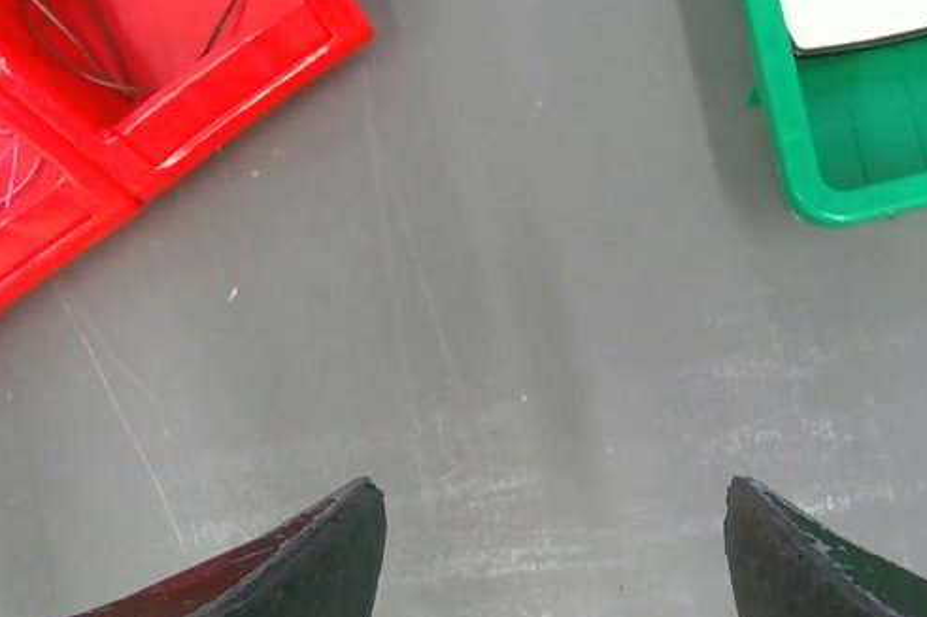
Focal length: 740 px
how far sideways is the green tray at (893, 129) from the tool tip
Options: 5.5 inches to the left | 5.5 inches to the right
5.5 inches to the right

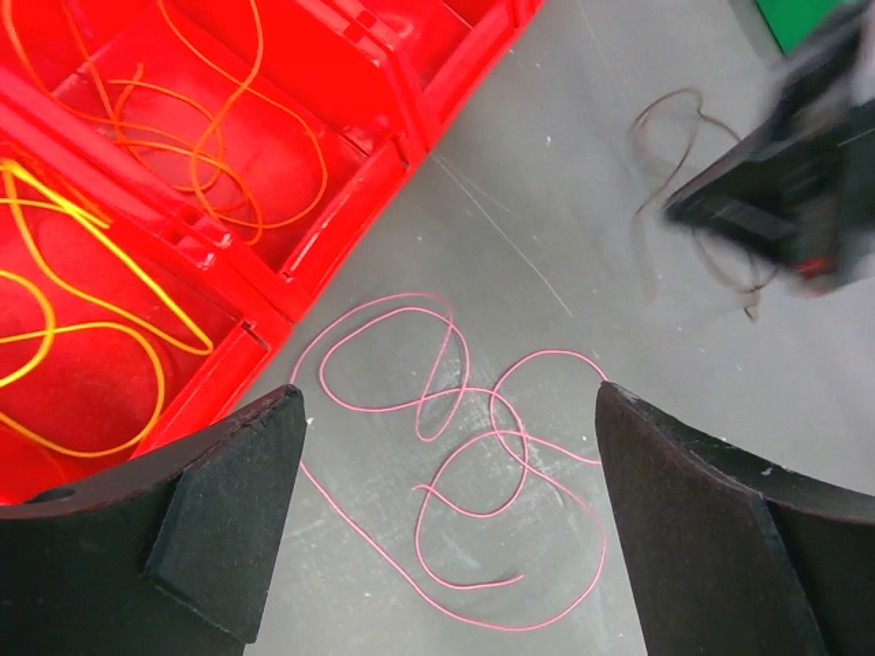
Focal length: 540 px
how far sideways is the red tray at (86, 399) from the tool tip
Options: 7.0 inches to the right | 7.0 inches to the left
7.0 inches to the left

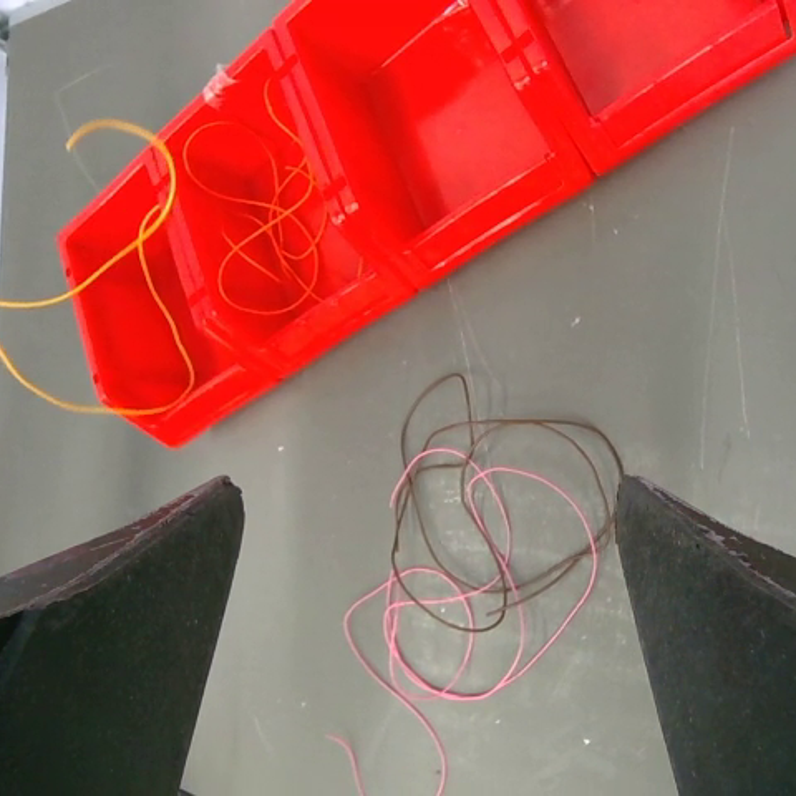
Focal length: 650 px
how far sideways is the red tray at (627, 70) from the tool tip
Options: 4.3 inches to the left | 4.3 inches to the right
4.3 inches to the right

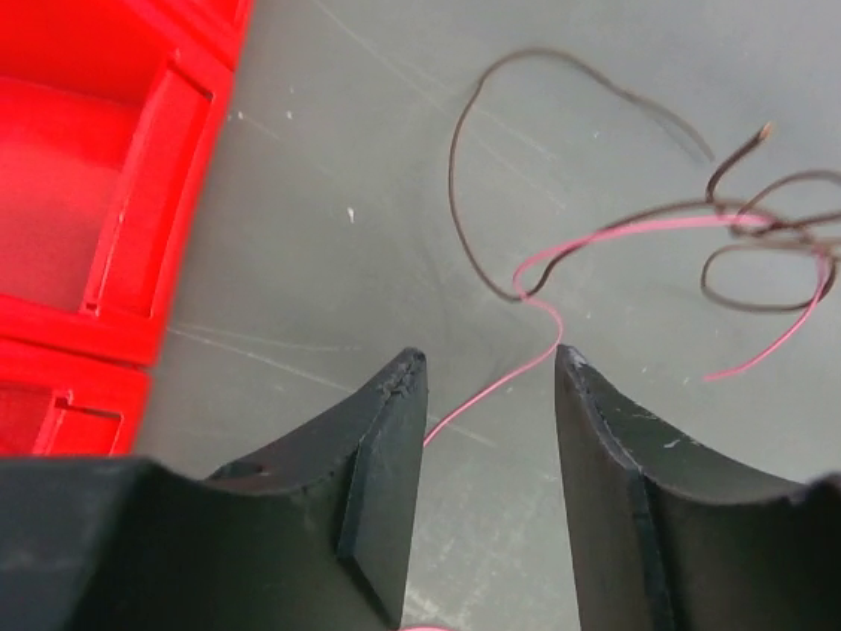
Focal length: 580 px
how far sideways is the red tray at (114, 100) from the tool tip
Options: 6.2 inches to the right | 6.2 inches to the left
6.2 inches to the left

